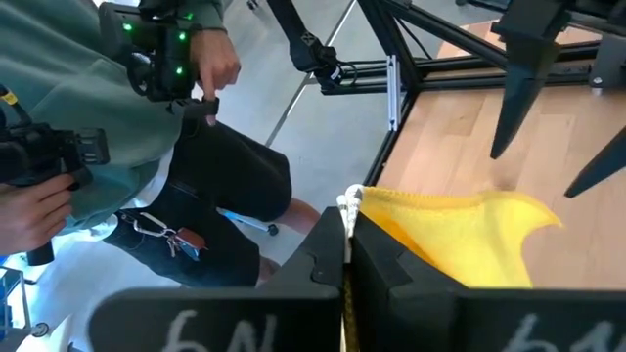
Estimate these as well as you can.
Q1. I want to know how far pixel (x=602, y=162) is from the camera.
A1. roughly 168 mm

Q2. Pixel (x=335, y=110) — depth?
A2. roughly 2101 mm

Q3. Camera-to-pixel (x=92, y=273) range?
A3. roughly 2766 mm

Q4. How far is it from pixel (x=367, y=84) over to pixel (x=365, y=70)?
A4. roughly 51 mm

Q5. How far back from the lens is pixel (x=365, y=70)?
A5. roughly 819 mm

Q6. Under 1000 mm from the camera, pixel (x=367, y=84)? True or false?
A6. true

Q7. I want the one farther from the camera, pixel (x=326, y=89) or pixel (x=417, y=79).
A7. pixel (x=326, y=89)

